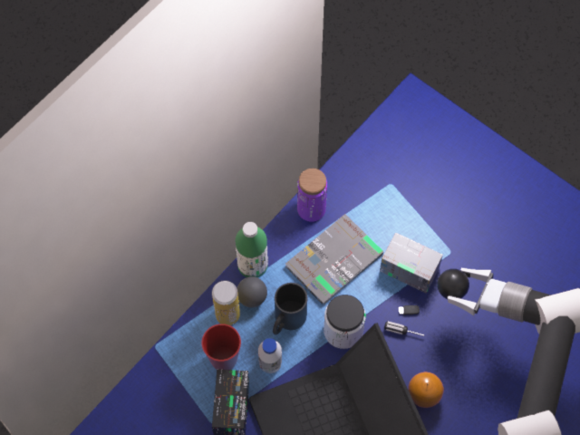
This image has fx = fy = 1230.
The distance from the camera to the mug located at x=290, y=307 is 2.67 m.
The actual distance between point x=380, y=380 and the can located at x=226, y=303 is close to 0.35 m.
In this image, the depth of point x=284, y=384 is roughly 2.59 m.
